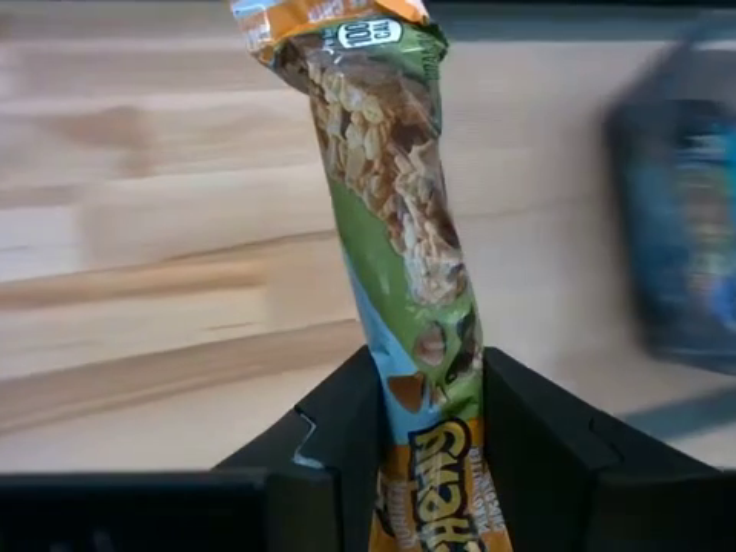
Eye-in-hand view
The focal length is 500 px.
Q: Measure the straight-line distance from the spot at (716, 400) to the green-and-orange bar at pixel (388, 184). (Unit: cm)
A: Straight line: 33.5 cm.
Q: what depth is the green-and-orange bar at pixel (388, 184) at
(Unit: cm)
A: About 8.4 cm.
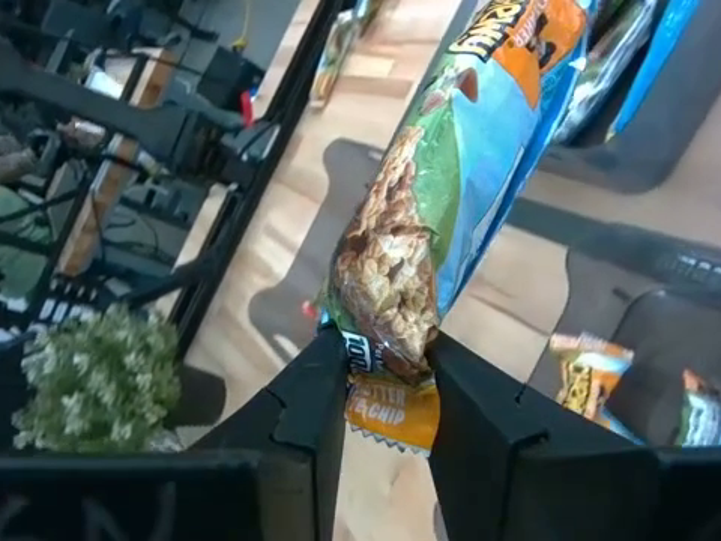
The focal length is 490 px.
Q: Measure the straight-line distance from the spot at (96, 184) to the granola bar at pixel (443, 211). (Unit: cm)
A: Straight line: 164.2 cm.
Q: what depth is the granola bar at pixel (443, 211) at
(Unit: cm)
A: About 9.4 cm.
